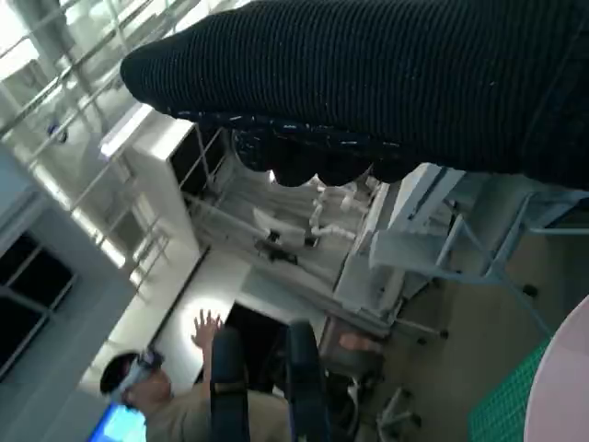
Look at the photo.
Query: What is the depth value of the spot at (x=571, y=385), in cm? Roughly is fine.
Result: 27 cm, roughly.
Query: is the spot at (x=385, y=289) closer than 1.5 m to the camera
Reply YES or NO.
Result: NO.
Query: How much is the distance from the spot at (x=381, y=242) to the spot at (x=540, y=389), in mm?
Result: Best guess: 1500 mm.
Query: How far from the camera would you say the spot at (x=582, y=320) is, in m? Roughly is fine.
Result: 0.27 m from the camera.
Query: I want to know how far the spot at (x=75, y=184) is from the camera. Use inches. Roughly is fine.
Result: The spot at (x=75, y=184) sits about 115 in away.
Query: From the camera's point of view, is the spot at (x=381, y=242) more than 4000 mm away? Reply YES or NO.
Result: NO.
